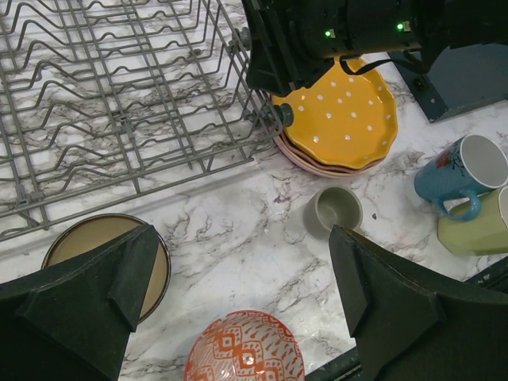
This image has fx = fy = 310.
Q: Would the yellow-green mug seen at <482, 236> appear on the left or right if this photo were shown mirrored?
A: left
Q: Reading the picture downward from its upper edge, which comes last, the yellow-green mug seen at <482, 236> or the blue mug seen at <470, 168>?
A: the yellow-green mug
